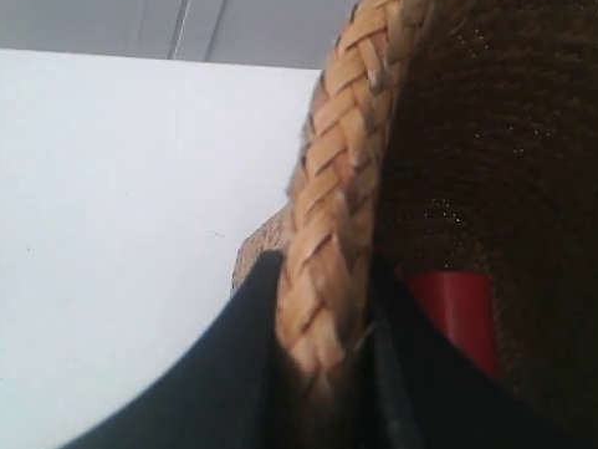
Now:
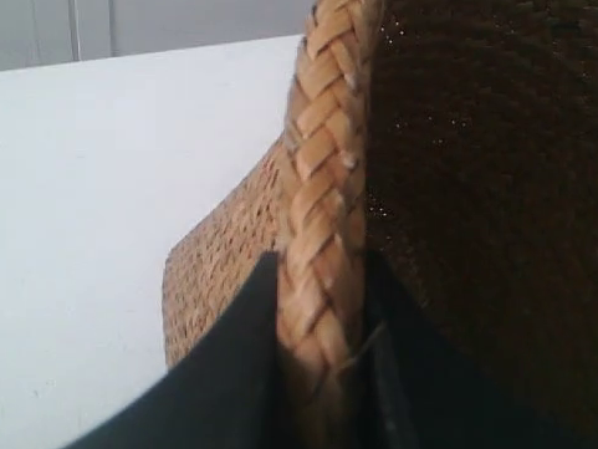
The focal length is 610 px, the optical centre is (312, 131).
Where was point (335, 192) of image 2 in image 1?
moved
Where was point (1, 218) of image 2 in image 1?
[112, 314]
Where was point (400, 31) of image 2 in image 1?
moved
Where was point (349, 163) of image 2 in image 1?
moved
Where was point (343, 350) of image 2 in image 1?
moved
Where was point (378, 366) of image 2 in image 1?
on the gripper
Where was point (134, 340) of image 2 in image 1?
out of view
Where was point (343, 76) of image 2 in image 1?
moved
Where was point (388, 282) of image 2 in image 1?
on the gripper
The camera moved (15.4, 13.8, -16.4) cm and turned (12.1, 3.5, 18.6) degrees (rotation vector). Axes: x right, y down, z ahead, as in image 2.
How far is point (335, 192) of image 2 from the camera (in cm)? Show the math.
In image 1: it moved, so can't triangulate
Depth by eye ≈ 9.4 cm
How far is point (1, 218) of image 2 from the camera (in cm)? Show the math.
In image 1: (112, 314)
Lens distortion: small
With the camera's turn undone = (112, 314) rotated by (-12.1, -3.5, -18.6) degrees = (148, 540)
Parallax in y = 540 − 218 = 322 px
Pixels from centre = 540 − 131 = 409 px
Depth = (focal length × move down − pixels from centre × move ahead) / parallax = (610 × 13.8 − 409 × (-16.4)) / 322 = (8418 − (-6707.6)) / 322 = 15125.6 / 322 = 47.0 cm
